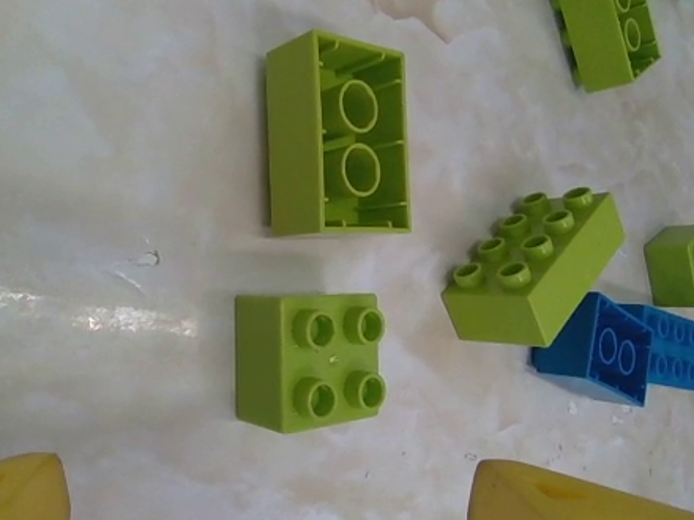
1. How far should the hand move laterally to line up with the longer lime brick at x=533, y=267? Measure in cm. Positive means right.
8.2
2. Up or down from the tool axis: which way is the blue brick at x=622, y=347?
down
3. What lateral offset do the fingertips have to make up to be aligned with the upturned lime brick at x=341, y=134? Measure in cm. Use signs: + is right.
1.8
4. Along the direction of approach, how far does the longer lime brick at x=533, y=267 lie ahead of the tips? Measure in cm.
10.3
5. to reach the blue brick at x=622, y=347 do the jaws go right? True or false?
true
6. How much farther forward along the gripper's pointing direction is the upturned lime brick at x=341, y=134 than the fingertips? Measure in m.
0.087
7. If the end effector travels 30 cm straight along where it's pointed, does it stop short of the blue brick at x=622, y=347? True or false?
false
